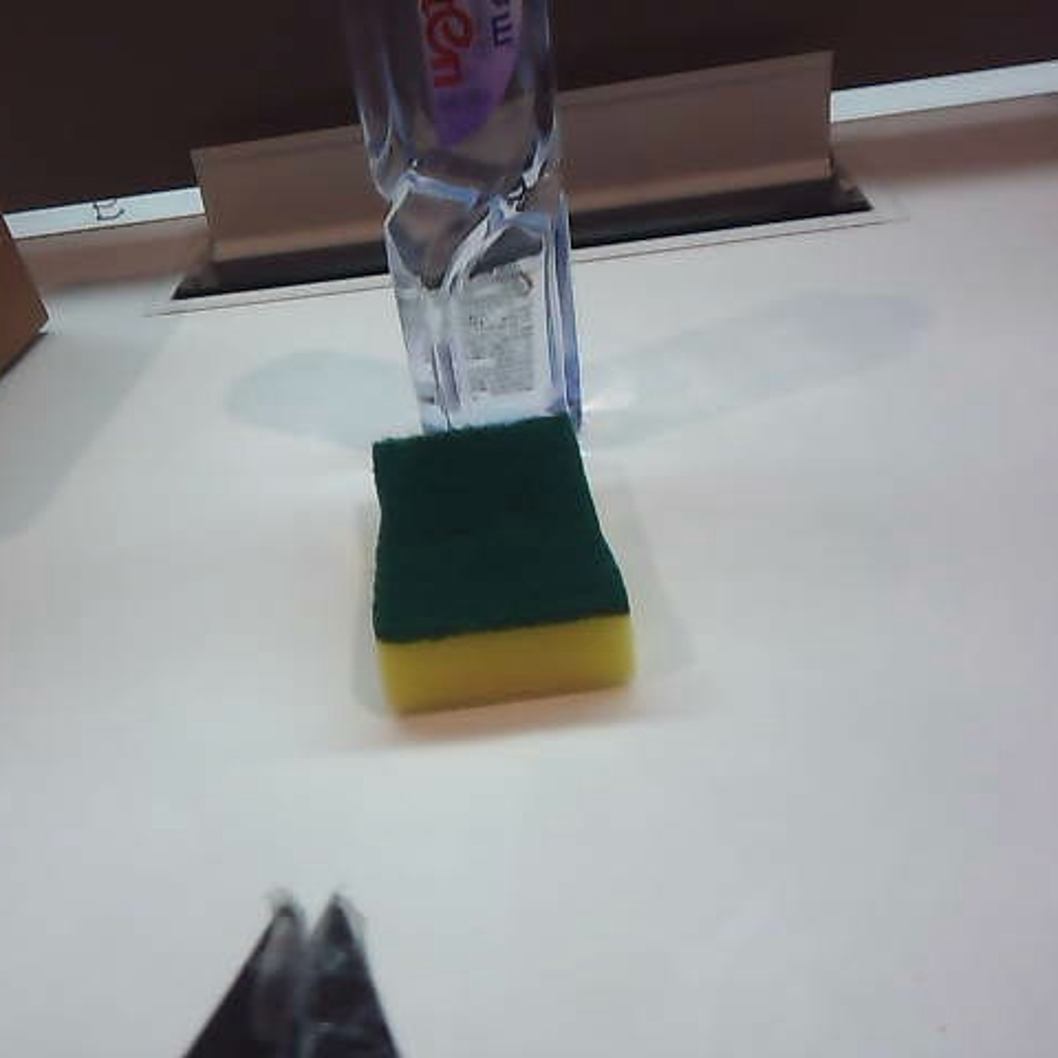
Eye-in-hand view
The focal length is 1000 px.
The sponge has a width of 6.6 cm.
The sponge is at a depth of 27.7 cm.
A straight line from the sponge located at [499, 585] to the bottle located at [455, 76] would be 14.5 cm long.
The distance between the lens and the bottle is 28.6 cm.
